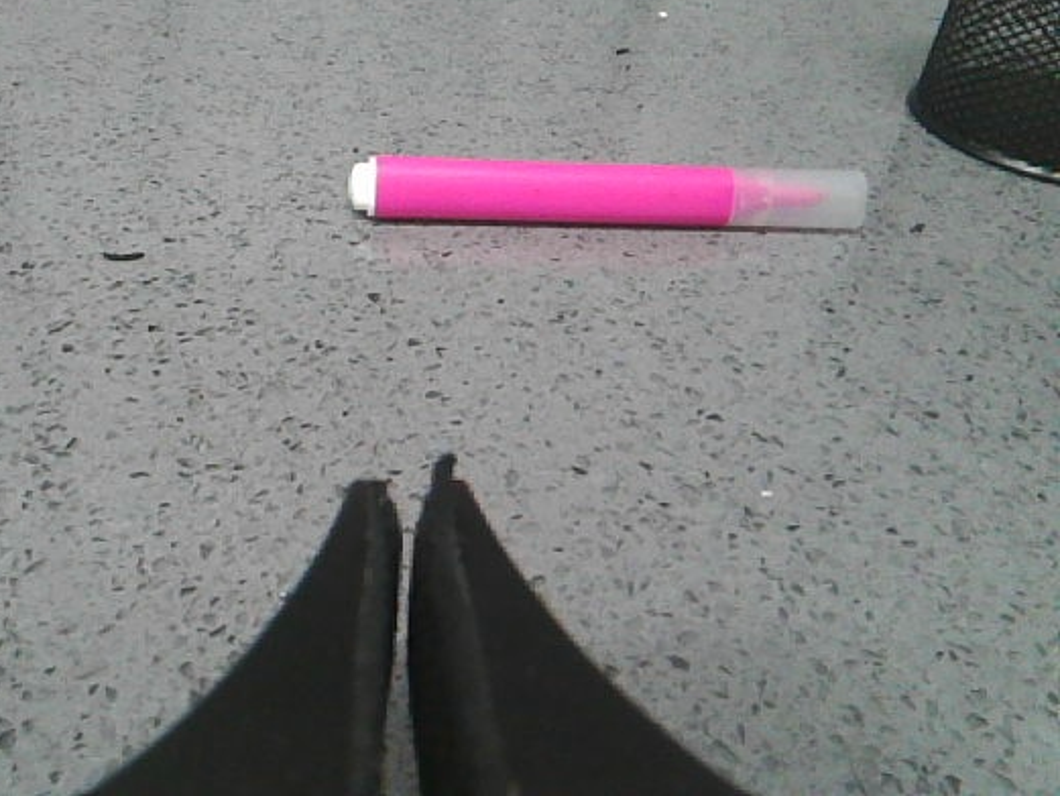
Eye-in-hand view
What's the real length of the pen, longest dimension?
[1] 227 mm
[2] 134 mm
Answer:
[2]
How wide is the pen from the gripper's point of view? (Unit: millimeters)
Answer:
15 mm
What is the depth value of the bin?
[1] 639 mm
[2] 300 mm
Answer:
[2]
